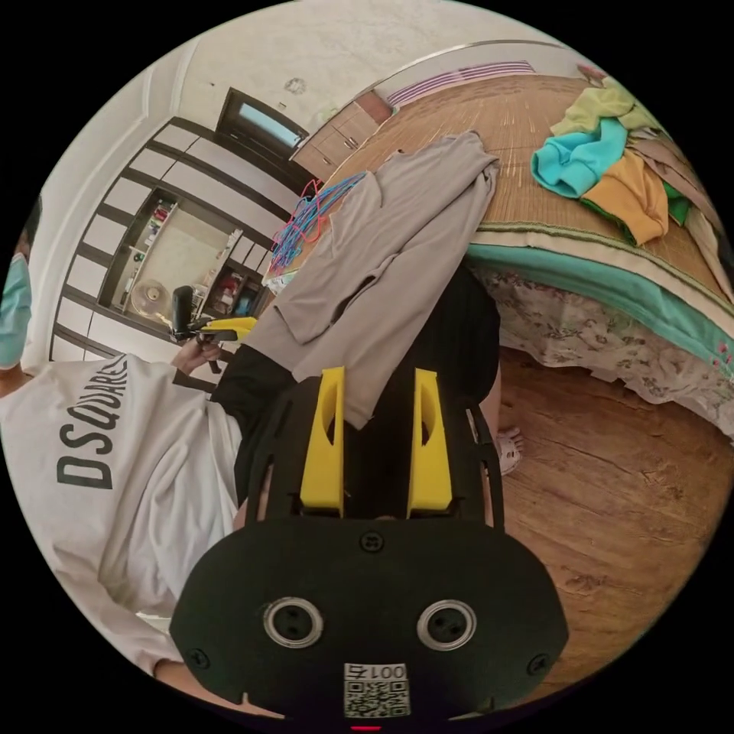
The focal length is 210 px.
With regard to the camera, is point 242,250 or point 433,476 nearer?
point 433,476

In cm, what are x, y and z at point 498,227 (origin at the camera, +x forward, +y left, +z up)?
(20.0, -15.8, 18.2)

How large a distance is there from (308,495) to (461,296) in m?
0.276

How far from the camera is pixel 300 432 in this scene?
0.080 meters

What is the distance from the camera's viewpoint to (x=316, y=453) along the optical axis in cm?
7.3

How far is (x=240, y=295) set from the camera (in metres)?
2.666

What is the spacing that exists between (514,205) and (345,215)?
41.1cm

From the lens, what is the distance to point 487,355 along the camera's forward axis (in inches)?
11.35

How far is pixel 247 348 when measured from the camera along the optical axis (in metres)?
0.368

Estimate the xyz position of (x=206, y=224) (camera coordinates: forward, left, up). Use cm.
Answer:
(214.9, 241.9, 222.5)

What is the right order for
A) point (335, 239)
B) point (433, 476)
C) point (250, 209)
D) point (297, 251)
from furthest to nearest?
1. point (250, 209)
2. point (297, 251)
3. point (335, 239)
4. point (433, 476)

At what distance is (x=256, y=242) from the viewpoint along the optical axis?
7.933 ft

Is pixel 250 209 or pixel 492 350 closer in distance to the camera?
pixel 492 350

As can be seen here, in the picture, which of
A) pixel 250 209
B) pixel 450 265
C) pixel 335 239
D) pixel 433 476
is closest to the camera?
pixel 433 476

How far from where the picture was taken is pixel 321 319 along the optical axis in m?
0.345

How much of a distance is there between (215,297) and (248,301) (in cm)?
48.4

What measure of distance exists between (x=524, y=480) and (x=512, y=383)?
0.318 metres

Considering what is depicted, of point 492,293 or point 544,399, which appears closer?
point 492,293

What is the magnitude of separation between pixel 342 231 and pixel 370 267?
0.212 metres

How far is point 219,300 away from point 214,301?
6.9cm

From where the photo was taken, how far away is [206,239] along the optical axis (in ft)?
7.411

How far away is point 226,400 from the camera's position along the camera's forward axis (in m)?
0.322

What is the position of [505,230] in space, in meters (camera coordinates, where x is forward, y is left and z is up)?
(0.197, -0.165, 0.176)
